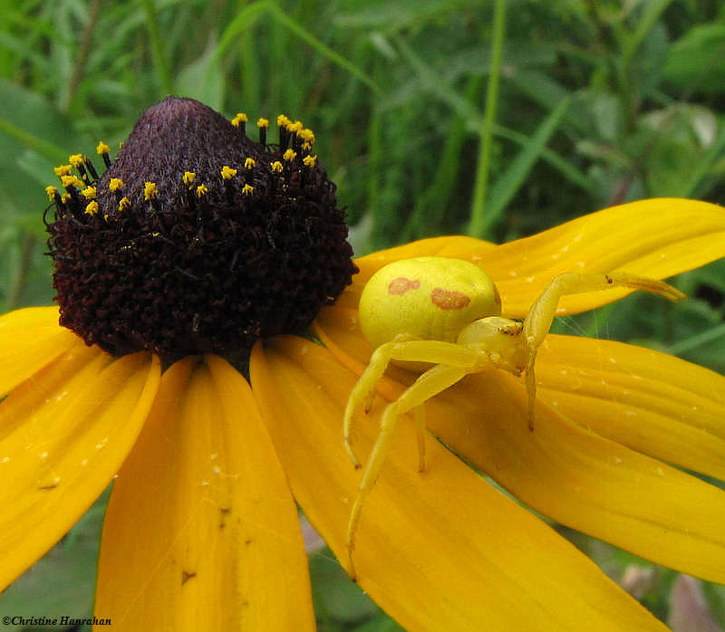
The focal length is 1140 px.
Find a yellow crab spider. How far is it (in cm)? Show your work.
Pixel: (449, 341)
Endpoints: (343, 426), (628, 273)
Size in the image = √((628 − 343)² + (426 − 273)²) = 323 px
Actual size ≈ 1.6 cm
Distance = focal length × actual size / size in the image = 1140 × 1.6 / 323 = 5.6 cm
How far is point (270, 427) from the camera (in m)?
0.06
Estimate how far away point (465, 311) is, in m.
0.06
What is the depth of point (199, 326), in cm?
5.8
